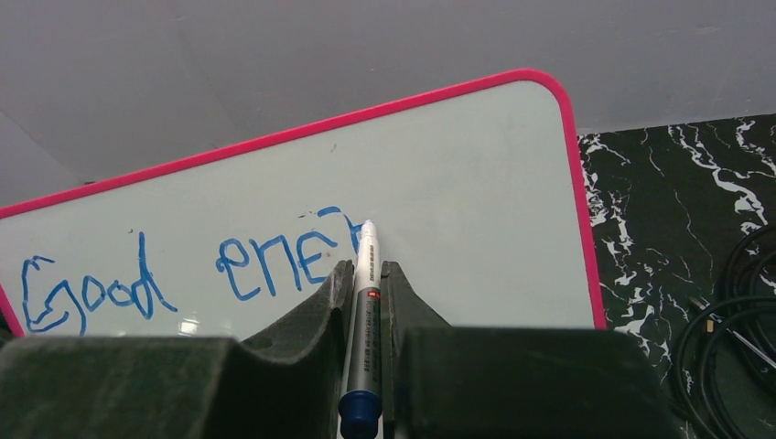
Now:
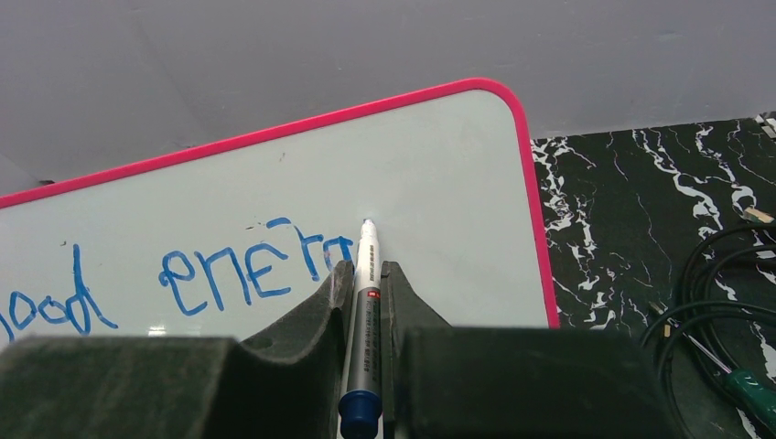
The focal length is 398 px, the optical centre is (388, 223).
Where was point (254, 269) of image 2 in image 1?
[305, 256]
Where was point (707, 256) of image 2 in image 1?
[751, 252]
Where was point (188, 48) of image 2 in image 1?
[227, 52]
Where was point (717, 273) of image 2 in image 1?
[763, 269]
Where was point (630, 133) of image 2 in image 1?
[665, 129]
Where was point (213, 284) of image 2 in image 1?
[266, 271]
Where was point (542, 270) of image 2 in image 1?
[587, 263]
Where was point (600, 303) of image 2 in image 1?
[638, 298]
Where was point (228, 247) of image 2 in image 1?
[281, 235]
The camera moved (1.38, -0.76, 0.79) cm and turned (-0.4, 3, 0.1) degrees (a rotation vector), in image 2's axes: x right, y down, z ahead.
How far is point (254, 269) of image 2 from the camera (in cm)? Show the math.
Match in image 1: (305, 256)
Lens distortion: small
Without the rotation = (305, 256) rotated by (0.4, -3, -0.1) degrees = (283, 254)
Disparity in x = 283 − 254 = 29 px
Pixels from centre = 283 − 388 = -105 px
Depth = (focal length × move right − pixels from centre × move ahead) / disparity = (398 × 1.38 − (-105) × 0.79) / 29 = (549.24 − (-82.95)) / 29 = 632.19 / 29 = 21.8 cm
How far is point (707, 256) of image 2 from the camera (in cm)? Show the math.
Match in image 1: (751, 252)
Lens distortion: small
Without the rotation = (751, 252) rotated by (0.4, -3, -0.1) degrees = (714, 247)
Disparity in y = 247 − 256 = -9 px, too small to triangulate
Depth by eye ≈ 36.8 cm
